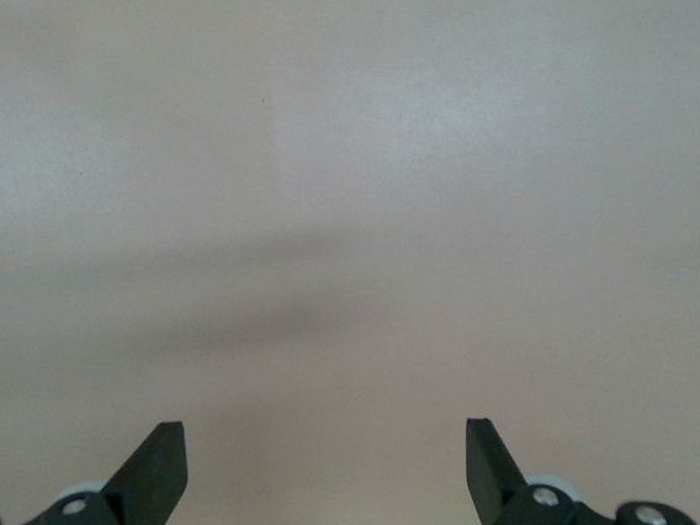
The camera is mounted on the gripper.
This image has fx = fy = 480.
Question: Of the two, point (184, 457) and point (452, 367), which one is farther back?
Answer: point (452, 367)

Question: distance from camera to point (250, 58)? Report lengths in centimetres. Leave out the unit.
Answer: 57.3

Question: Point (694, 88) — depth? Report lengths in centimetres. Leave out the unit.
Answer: 56.2

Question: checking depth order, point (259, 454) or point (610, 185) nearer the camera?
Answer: point (610, 185)

